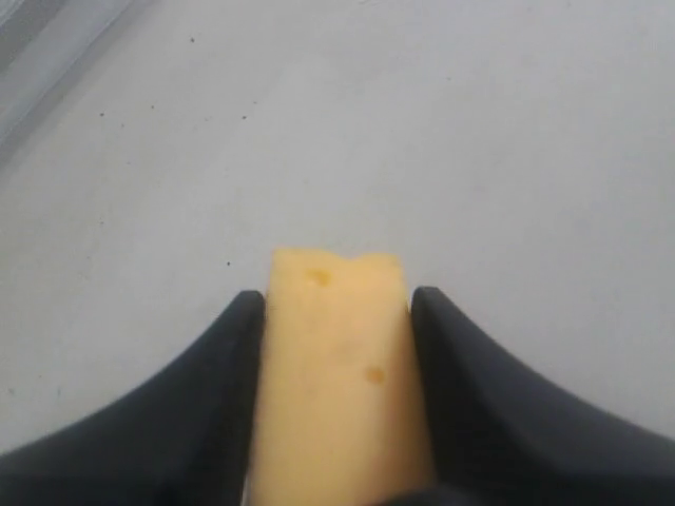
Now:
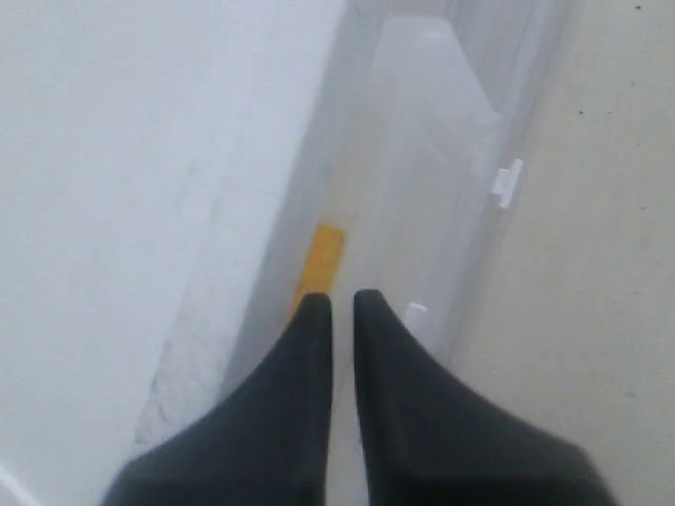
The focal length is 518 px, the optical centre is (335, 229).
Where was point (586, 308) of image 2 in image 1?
[41, 303]
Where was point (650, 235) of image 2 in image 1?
[121, 250]
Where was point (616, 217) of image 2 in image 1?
[104, 224]
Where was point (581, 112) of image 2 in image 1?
[125, 115]
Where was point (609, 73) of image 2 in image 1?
[161, 87]
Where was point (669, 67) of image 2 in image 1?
[205, 102]
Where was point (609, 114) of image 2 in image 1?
[144, 126]
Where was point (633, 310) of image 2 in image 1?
[75, 315]
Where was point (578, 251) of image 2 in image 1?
[61, 246]
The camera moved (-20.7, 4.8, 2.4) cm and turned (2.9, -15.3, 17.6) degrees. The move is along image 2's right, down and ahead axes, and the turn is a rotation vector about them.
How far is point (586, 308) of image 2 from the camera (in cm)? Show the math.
Same point in image 1: (41, 303)
Lens distortion: small
Corrected for the turn = (41, 303) rotated by (-2.9, 15.3, -17.6) degrees = (234, 380)
Parallax in x = 234 - 586 = -352 px
Pixels from centre = 234 - 335 = -101 px
Depth = (focal length · move right - pixels from centre · move ahead) / parallax = (518 · (-20.7) - (-101) · 2.4) / (-352) = (-10722.6 - (-242.4)) / (-352) = -10480.2 / (-352) = 29.8 cm
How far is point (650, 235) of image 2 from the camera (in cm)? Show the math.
Same point in image 1: (121, 250)
Lens distortion: small
Corrected for the turn = (121, 250) rotated by (-2.9, 15.3, -17.6) degrees = (286, 313)
Parallax in x = 286 - 650 = -364 px
Pixels from centre = 286 - 335 = -49 px
Depth = (focal length · move right - pixels from centre · move ahead) / parallax = (518 · (-20.7) - (-49) · 2.4) / (-364) = (-10722.6 - (-117.6)) / (-364) = -10605 / (-364) = 29.1 cm
